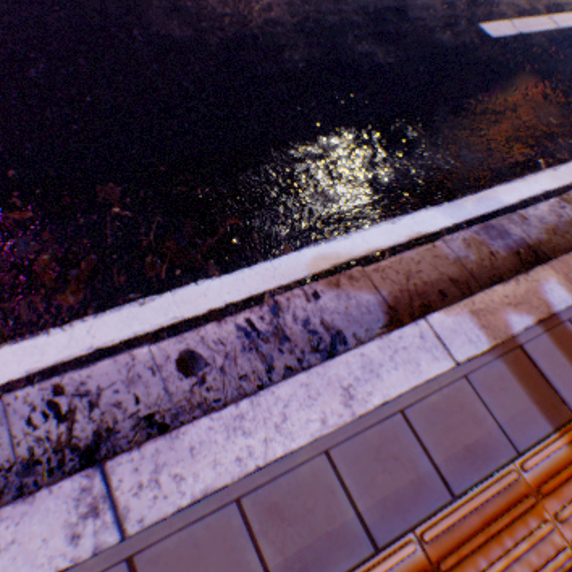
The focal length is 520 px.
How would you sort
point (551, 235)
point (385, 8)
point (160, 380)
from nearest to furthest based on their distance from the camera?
point (160, 380), point (551, 235), point (385, 8)

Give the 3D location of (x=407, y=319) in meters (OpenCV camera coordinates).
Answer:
(0.56, 0.14, 2.50)

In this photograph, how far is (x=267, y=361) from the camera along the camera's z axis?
221 centimetres

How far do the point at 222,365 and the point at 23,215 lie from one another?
112 cm

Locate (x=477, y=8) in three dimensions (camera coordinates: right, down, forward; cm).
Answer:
(171, -249, 440)

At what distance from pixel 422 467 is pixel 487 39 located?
3664 mm

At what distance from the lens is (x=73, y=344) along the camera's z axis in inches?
80.2

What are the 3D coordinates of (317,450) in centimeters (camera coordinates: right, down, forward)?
(10, 55, 189)

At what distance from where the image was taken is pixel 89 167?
2463mm

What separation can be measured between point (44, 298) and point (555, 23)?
16.3 feet

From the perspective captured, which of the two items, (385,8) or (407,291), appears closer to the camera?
(407,291)

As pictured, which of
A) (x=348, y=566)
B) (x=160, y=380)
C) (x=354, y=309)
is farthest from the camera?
(x=354, y=309)

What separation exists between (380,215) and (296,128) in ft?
2.42

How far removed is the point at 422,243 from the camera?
9.16 feet

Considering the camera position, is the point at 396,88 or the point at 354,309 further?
the point at 396,88

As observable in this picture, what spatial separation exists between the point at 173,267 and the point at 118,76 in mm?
1323

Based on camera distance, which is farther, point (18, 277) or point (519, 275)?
point (519, 275)

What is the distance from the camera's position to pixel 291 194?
8.92 feet

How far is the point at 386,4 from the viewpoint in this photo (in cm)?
405

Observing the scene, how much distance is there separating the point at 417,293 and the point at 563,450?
33.3 inches

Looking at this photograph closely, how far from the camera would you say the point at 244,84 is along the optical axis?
10.1 ft

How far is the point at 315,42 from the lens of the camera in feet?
11.5

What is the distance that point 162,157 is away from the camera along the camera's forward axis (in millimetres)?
2614
